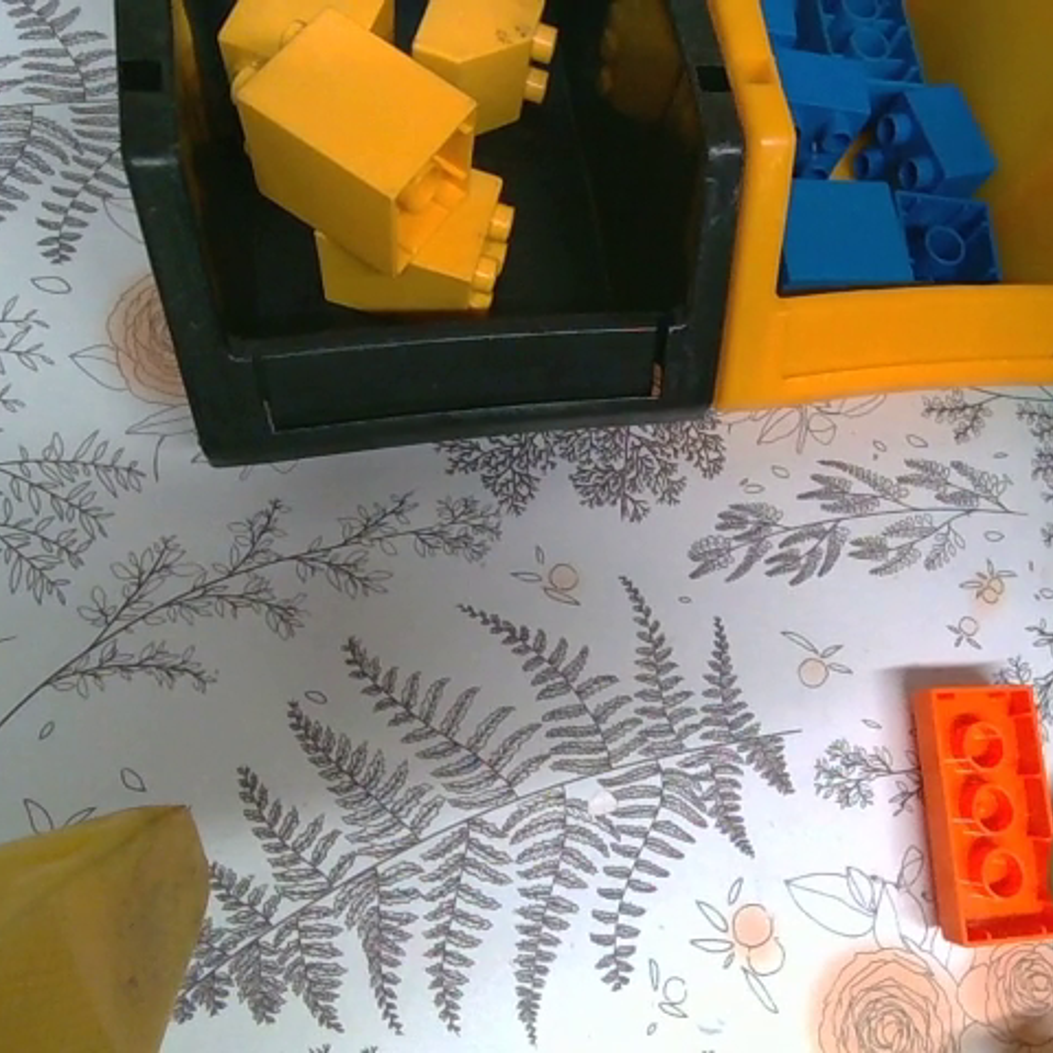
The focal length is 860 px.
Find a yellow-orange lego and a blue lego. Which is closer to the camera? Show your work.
Yellow-orange lego: at (363, 137), depth ≈ 17.5 cm
Blue lego: at (933, 148), depth ≈ 25.0 cm
Comparison: 17.5 < 25.0
Answer: yellow-orange lego
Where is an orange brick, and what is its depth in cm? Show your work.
Position in the image: (977, 733)
Endpoints: (973, 687), (1004, 939)
Size in the image = √((1004 - 973)² + (939 - 687)²) = 254 px
Real size ≈ 6.4 cm
Depth = focal length · real size / size in the image = 860 · 6.4 / 254 = 21.7 cm
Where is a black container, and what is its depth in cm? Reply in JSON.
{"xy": [599, 330], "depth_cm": 19.9}
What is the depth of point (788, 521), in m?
0.246
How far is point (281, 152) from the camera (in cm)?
17.9
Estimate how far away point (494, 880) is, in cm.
20.3
